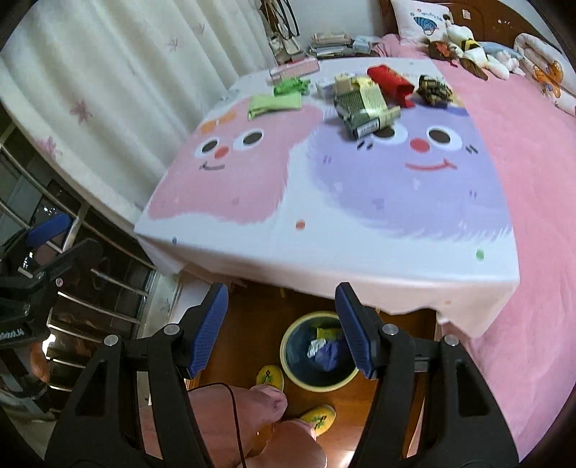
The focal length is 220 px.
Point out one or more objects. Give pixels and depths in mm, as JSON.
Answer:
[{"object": "carton", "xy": [364, 104], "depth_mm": 311}]

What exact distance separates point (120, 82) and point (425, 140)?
68.9 cm

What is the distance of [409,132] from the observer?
29.6 cm

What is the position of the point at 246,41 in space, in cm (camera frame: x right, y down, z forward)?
(-17.6, -86.3, 75.3)

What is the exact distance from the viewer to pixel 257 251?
0.927 ft

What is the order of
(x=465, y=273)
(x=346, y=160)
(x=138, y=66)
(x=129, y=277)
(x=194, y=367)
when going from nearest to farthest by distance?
1. (x=194, y=367)
2. (x=465, y=273)
3. (x=346, y=160)
4. (x=138, y=66)
5. (x=129, y=277)

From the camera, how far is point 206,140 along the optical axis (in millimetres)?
484

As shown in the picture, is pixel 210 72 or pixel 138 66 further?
pixel 210 72

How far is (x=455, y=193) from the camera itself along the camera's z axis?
0.22 m

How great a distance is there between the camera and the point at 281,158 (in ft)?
1.16

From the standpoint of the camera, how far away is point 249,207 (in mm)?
323

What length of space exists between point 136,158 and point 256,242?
0.44 metres

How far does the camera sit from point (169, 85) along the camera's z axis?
50.3cm

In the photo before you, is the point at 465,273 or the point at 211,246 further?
the point at 211,246

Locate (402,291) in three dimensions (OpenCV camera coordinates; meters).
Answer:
(0.142, 0.078, 0.229)

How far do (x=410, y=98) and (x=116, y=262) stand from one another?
1.00 meters

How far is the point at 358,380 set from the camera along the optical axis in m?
0.63

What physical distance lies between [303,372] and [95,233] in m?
0.83
